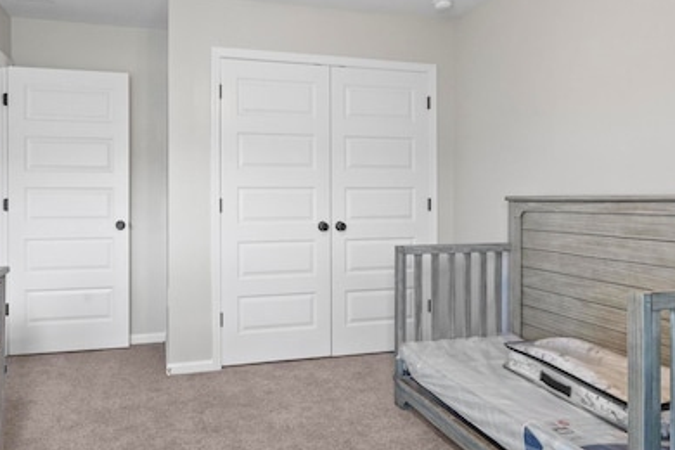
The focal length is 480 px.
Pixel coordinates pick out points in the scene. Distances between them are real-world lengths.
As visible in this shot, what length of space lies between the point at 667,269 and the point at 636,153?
54 cm

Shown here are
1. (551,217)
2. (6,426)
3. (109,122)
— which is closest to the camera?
(6,426)

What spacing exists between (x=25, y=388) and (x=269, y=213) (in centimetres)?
179

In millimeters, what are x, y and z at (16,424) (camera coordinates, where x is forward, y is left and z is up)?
(2250, 1583, -980)

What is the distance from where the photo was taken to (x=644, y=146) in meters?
2.31

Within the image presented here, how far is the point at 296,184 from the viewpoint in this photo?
3.24 meters

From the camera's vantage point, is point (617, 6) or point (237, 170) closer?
point (617, 6)

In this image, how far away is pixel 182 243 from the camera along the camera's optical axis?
300 cm

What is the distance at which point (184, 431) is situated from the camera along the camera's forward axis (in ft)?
7.52

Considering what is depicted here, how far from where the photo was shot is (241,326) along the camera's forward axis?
3.19m

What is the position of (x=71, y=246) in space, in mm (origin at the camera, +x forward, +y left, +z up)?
(3252, 1926, -156)

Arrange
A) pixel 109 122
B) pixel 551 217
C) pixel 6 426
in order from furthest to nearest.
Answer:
1. pixel 109 122
2. pixel 551 217
3. pixel 6 426

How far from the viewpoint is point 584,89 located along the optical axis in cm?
259

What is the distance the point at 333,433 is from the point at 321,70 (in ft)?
7.33

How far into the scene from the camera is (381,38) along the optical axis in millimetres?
3399

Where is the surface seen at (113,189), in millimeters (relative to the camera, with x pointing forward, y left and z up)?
(3319, 1658, 262)

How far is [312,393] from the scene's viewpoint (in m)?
2.80

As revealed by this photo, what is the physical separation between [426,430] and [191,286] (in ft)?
5.23

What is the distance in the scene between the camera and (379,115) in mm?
3428

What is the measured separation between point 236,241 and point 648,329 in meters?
2.31

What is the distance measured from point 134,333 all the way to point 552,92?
3277 millimetres

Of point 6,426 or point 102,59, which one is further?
point 102,59

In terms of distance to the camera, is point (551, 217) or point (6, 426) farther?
point (551, 217)
